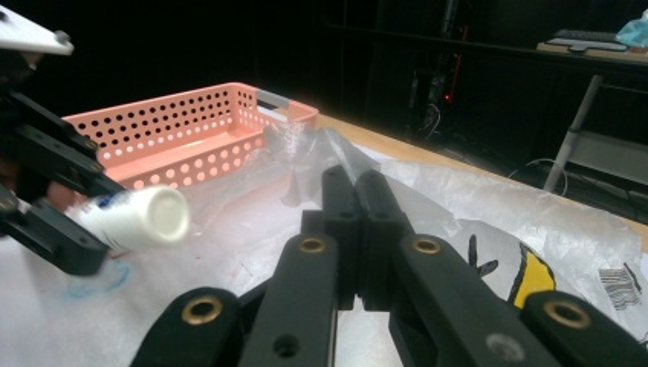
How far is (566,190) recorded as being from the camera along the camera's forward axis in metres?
1.505

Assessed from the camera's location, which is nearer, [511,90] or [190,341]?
[190,341]

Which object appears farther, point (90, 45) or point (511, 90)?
point (511, 90)

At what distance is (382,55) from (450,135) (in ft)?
2.373

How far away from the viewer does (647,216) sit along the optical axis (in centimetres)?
136.1

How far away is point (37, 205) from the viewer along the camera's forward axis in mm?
152

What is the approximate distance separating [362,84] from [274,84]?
414 mm

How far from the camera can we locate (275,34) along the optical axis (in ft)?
4.522

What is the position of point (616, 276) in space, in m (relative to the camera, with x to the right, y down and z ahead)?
(0.236, 0.075, 0.266)

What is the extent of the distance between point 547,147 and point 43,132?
1798mm

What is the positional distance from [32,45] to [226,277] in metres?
0.211

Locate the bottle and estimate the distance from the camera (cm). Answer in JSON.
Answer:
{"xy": [138, 217], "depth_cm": 15.2}

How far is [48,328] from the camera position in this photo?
10.02 inches

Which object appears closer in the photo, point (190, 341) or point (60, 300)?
point (190, 341)

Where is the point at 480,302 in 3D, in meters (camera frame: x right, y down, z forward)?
(0.027, 0.020, 0.056)

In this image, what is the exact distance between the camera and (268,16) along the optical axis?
133.2 centimetres

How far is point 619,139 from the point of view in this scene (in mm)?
1288

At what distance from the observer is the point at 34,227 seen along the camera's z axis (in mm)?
150
